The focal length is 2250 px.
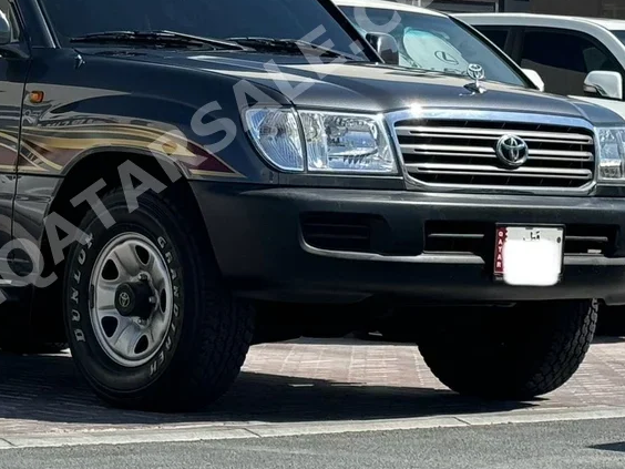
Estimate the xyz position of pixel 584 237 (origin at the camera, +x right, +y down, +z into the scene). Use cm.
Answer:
(107, 1, 901)

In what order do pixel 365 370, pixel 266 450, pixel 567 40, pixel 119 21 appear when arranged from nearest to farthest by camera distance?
pixel 266 450, pixel 119 21, pixel 365 370, pixel 567 40

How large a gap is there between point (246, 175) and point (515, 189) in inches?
45.5

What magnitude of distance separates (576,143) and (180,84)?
5.53ft

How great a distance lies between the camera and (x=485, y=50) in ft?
44.5

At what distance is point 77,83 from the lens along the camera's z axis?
28.9 ft

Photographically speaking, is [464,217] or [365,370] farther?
[365,370]

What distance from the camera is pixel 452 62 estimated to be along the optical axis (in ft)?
43.7

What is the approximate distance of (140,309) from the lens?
8604 mm

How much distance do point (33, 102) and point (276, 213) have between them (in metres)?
1.29

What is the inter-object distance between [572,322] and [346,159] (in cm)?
168

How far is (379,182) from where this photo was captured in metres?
8.44

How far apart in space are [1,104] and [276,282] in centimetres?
153

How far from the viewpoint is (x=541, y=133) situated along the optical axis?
8.96 metres

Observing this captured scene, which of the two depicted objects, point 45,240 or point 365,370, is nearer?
point 45,240

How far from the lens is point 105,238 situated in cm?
867

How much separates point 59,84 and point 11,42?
0.34m

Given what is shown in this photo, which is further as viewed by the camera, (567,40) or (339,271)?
(567,40)

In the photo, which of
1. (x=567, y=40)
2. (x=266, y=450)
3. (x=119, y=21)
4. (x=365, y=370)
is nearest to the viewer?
(x=266, y=450)

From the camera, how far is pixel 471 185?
8670mm

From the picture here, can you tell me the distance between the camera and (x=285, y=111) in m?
8.36

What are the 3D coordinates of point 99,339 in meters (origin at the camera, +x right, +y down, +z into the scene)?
(-0.83, 0.41, 8.76)

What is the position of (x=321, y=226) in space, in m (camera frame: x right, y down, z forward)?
(0.03, -0.03, 8.30)
